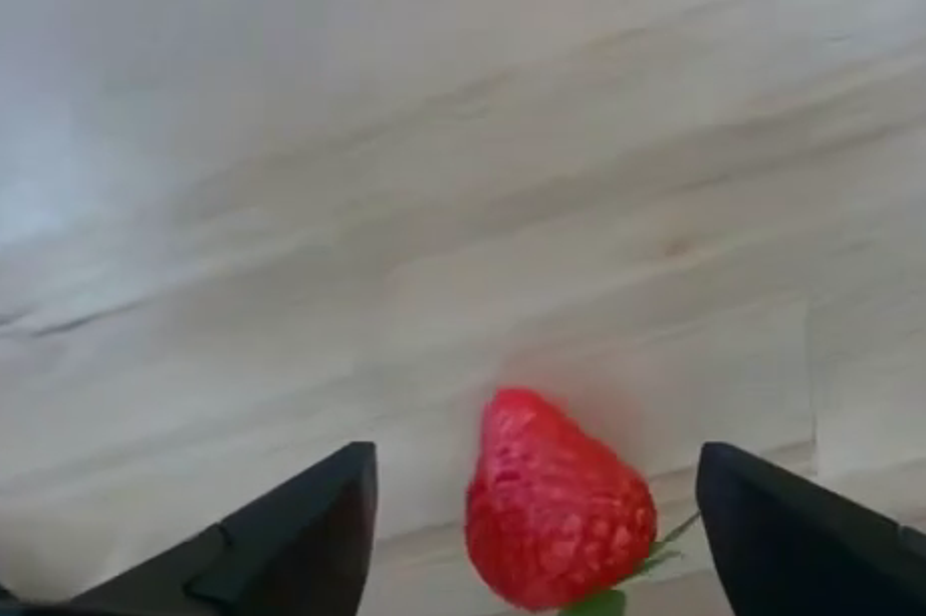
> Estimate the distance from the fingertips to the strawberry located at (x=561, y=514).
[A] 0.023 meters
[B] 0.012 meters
[B]
